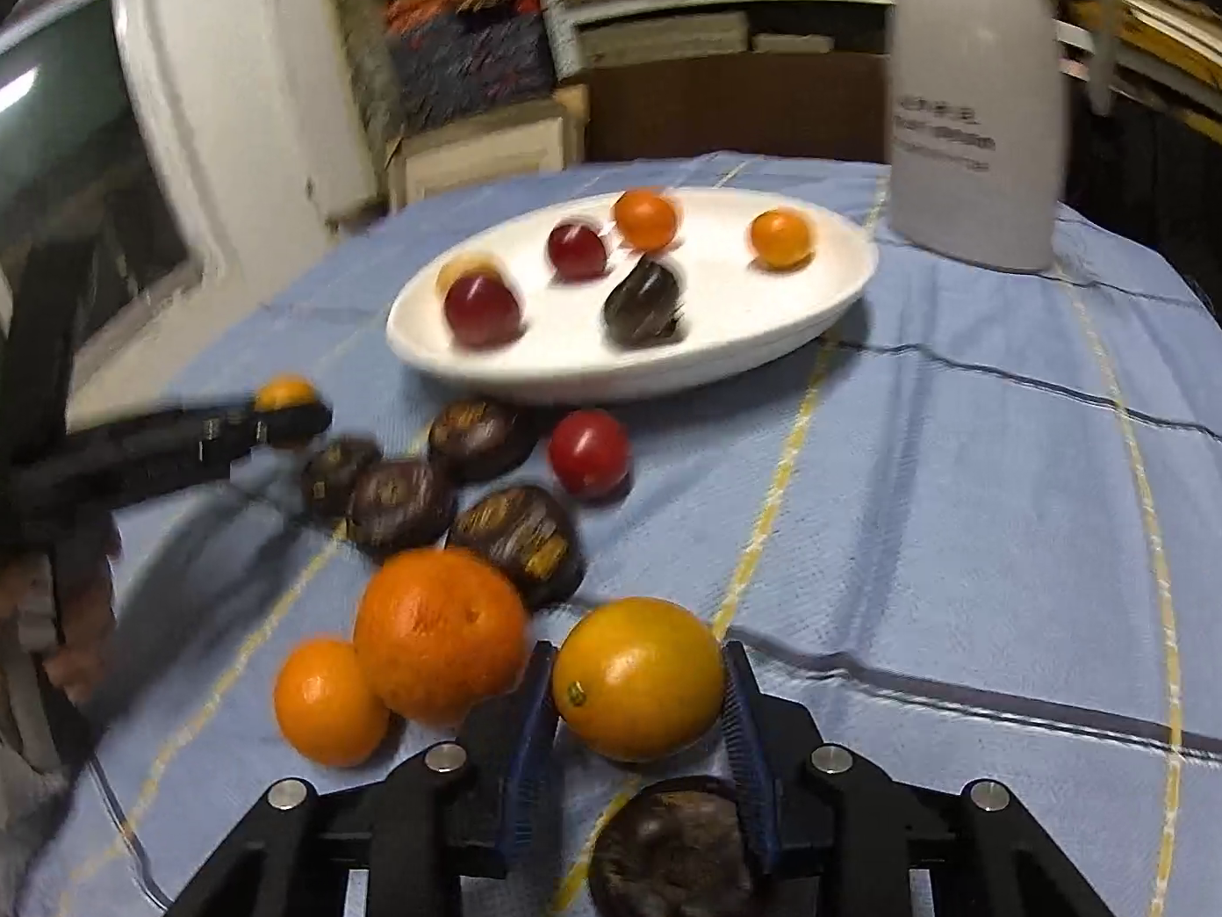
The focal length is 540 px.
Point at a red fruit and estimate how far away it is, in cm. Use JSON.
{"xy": [591, 455], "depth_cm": 17.4}
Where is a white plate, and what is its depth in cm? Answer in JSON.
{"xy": [717, 272], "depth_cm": 28.7}
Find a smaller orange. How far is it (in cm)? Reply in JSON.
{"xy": [332, 717], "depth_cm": 11.5}
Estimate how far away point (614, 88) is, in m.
0.92
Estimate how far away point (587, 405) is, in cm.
21.9
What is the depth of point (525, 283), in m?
0.31
